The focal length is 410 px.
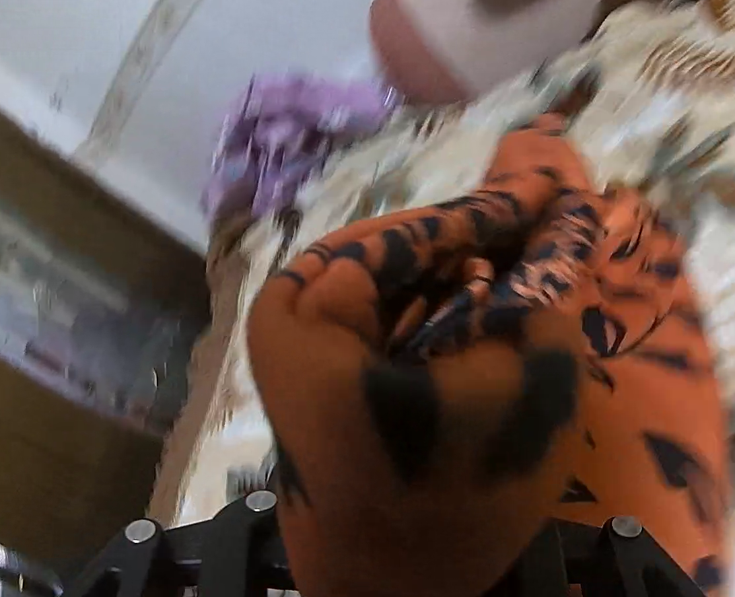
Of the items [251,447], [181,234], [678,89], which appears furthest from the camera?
[181,234]

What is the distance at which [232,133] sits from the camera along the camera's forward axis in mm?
620

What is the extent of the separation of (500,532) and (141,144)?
50.11 inches

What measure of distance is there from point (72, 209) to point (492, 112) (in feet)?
3.613

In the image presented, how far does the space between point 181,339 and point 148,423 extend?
26.7cm

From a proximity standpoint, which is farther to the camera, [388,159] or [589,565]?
[388,159]

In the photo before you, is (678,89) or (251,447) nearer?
(678,89)

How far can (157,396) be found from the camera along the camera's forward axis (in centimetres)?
96.6

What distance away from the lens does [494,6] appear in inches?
16.63

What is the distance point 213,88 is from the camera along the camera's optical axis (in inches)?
33.97

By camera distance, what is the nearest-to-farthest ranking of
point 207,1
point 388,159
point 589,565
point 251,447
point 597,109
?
point 589,565 → point 597,109 → point 251,447 → point 388,159 → point 207,1

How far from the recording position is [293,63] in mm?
797

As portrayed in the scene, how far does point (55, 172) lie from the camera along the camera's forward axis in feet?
2.929

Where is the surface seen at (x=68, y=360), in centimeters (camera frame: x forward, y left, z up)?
(81.7, 76.0, -14.8)

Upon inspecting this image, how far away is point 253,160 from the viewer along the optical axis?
0.654 m

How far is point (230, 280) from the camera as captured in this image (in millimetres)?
741

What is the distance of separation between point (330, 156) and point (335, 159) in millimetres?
20

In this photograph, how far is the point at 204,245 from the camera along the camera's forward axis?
3.961 ft

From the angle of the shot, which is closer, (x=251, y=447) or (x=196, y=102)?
(x=251, y=447)

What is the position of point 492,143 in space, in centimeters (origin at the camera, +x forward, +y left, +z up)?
(42.6, -14.1, 17.8)

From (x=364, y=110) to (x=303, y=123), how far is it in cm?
9.5

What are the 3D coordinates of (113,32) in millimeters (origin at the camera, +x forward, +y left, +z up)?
(722, 654, 691)

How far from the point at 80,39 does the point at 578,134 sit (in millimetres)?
1189
